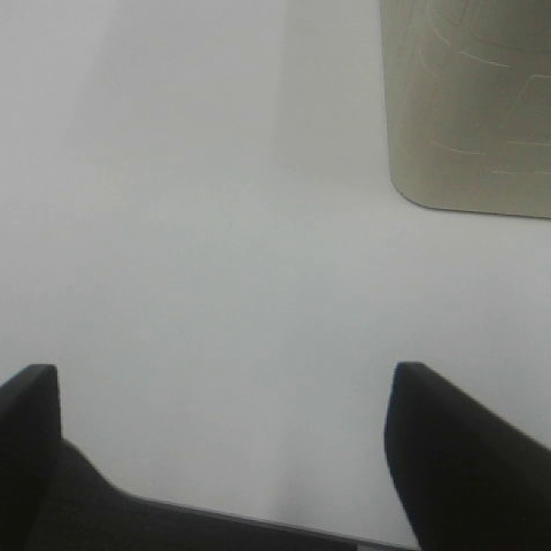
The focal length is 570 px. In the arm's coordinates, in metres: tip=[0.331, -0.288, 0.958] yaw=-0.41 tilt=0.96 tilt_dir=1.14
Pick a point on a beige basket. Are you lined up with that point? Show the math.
Beige basket: at (487, 103)
Going straight down, the gripper lands at: (203, 548)
Offset right in the picture ≈ 0.147 m
Offset up in the picture ≈ 0.197 m
Picture right, in the arm's axes = (cos(yaw), sin(yaw)) = (cos(-0.41), sin(-0.41)) = (0.917, -0.399)
Picture up, in the arm's axes = (-sin(yaw), cos(yaw)) = (0.399, 0.917)
Move = offset right × picture right + offset up × picture up = 0.147 × (0.917, -0.399) + 0.197 × (0.399, 0.917) = (0.213, 0.122) m
Goal = tip + move = (0.331, -0.288) + (0.213, 0.122) = (0.544, -0.166) m
Length of the move = √(0.213² + 0.122²) = 0.245 m
Lined up (within 0.02 m)? 0.245 ≥ 0.02, so no
